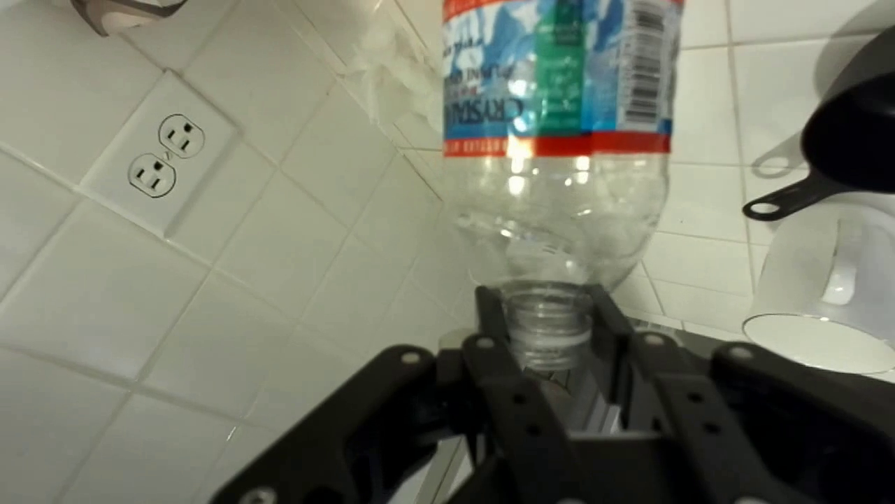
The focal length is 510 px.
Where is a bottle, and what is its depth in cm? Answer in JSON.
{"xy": [557, 68], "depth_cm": 11.8}
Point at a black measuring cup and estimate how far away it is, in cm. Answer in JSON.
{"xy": [849, 128], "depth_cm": 27.3}
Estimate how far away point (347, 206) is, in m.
0.559
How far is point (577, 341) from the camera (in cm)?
14.9
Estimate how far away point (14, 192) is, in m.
0.343
